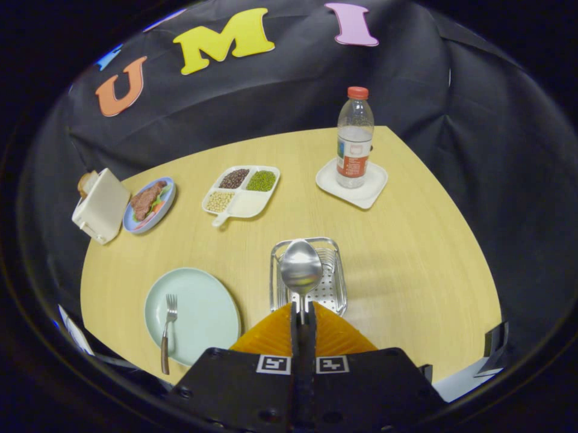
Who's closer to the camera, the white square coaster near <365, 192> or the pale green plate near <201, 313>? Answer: the pale green plate
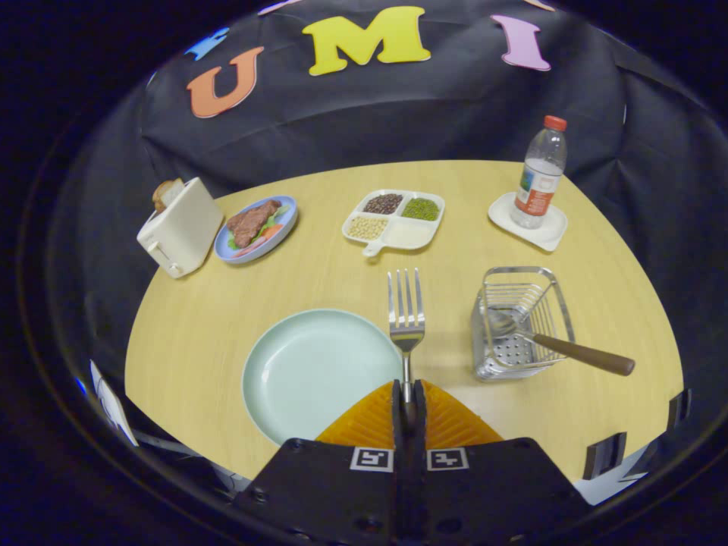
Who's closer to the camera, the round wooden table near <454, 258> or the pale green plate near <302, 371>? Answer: the pale green plate
